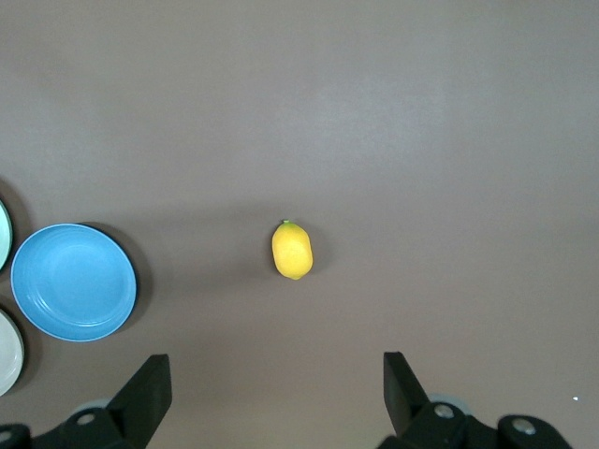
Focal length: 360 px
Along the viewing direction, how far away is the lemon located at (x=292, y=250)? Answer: Approximately 53.4 centimeters.
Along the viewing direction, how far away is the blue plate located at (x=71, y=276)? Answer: Approximately 58.9 centimeters.
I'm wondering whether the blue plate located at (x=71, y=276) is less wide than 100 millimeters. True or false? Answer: False
